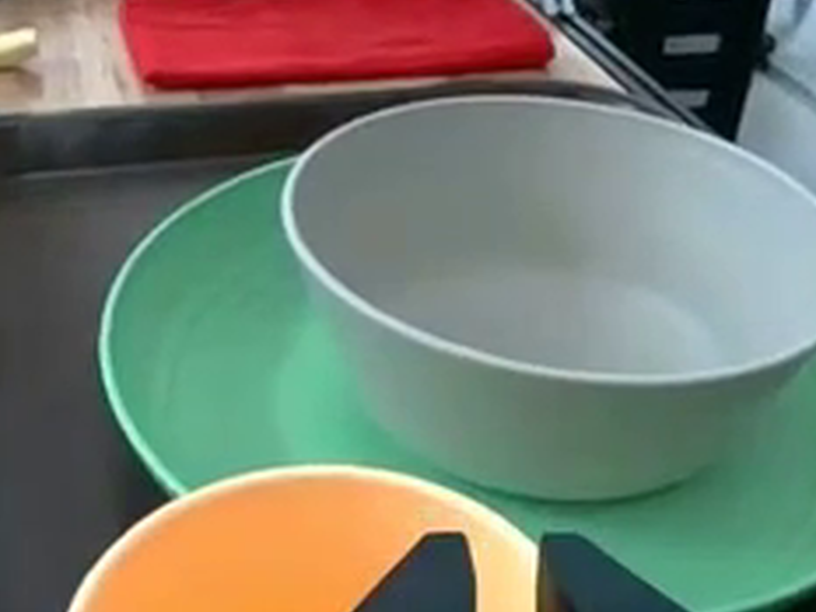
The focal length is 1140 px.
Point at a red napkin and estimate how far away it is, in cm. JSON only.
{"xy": [432, 22], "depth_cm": 67.3}
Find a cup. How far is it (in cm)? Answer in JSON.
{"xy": [239, 575], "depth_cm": 21.7}
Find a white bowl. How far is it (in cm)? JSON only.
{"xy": [583, 278], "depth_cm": 42.4}
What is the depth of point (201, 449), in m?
0.336
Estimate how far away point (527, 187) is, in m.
0.417
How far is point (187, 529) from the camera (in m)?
0.208
